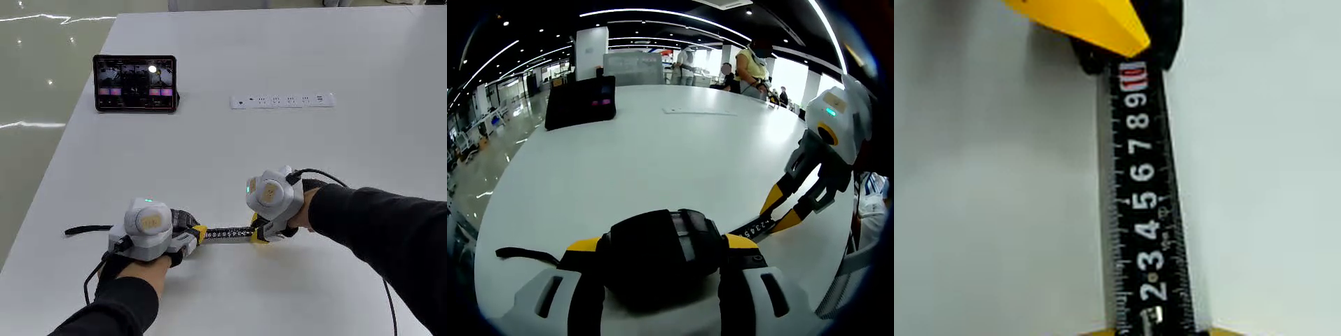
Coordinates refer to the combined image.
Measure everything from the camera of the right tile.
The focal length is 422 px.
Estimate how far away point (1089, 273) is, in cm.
14.1
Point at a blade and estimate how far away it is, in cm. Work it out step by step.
Location: (1139, 223)
Opposite edges: (1115, 215), (1179, 209)
Size in the image = √((1179 - 1115)² + (215 - 209)²) = 64 px
True size ≈ 1.9 cm
Distance from the camera = focal length · true size / size in the image = 422 · 1.9 / 64 = 12.5 cm
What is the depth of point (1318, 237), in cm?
14.5
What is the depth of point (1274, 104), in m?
0.173
